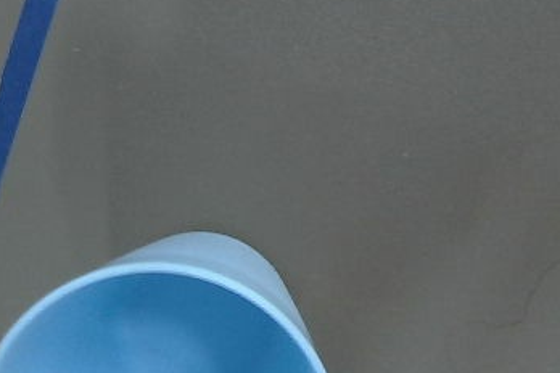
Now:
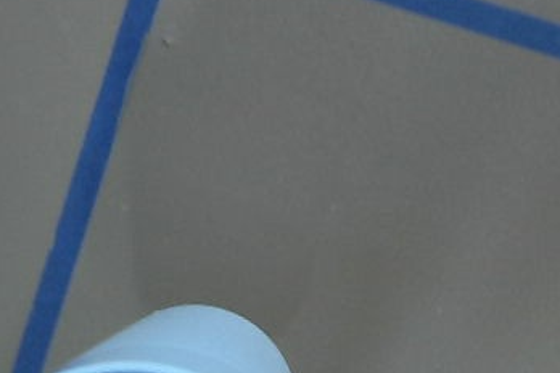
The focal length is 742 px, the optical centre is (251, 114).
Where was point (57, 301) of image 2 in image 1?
[3, 151]
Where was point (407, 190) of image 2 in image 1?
[372, 30]
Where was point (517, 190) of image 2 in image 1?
[486, 29]
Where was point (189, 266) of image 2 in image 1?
[143, 112]
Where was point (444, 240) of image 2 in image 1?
[410, 82]
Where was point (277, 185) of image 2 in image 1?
[236, 26]
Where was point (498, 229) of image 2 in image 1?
[466, 69]
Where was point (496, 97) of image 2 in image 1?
out of view
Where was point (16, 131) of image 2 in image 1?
out of view
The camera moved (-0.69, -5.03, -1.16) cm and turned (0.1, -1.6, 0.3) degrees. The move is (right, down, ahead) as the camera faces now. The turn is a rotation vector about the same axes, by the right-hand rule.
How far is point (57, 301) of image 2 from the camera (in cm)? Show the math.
Same point in image 1: (3, 151)
Lens distortion: small
Without the rotation = (3, 151) rotated by (-0.1, 1.6, -0.3) degrees = (26, 153)
Parallax in y = 153 − 301 = -148 px
Pixels from centre = 153 − 114 = 39 px
Depth = (focal length × move down − pixels from centre × move ahead) ÷ parallax = (742 × (-5.03) − 39 × (-1.16)) ÷ (-148) = (-3732.26 − (-45.24)) ÷ (-148) = -3687.02 ÷ (-148) = 24.9 cm
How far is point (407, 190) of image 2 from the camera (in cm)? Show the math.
Same point in image 1: (372, 30)
Lens distortion: small
Without the rotation = (372, 30) rotated by (-0.1, 1.6, -0.3) degrees = (393, 30)
Parallax in y = 30 − 190 = -160 px
Pixels from centre = 30 − 114 = -84 px
Depth = (focal length × move down − pixels from centre × move ahead) ÷ parallax = (742 × (-5.03) − (-84) × (-1.16)) ÷ (-160) = (-3732.26 − 97.44) ÷ (-160) = -3829.7 ÷ (-160) = 23.9 cm
